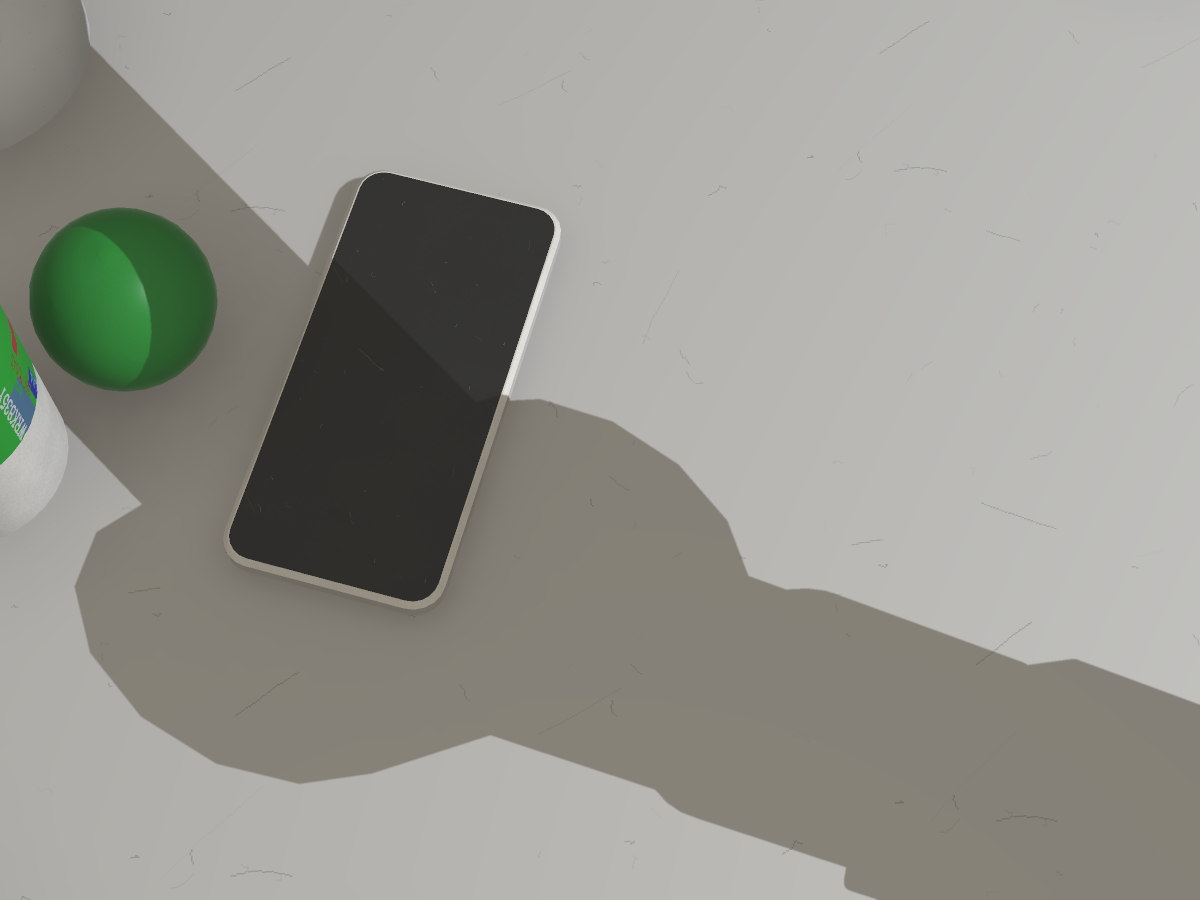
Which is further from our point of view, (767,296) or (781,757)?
(767,296)

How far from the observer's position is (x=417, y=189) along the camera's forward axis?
2.183ft

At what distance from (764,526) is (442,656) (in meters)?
0.107

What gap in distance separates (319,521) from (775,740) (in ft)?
0.501

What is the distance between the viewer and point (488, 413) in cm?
63.2

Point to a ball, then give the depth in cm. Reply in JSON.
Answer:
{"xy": [123, 299], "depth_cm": 59.7}

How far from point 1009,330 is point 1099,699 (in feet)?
0.411

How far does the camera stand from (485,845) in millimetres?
584

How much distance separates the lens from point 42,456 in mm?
610

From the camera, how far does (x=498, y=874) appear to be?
581 millimetres

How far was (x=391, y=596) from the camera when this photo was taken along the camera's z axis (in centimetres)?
60.7

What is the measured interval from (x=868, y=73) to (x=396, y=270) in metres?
0.179

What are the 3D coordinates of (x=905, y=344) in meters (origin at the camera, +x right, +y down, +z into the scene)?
(0.099, -0.034, 0.652)

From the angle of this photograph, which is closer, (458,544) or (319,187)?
(458,544)

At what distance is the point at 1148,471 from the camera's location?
0.634 m

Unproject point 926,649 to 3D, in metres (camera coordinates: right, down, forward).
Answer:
(0.098, 0.060, 0.609)

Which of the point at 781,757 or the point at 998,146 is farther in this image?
the point at 998,146

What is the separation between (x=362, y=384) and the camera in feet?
2.086
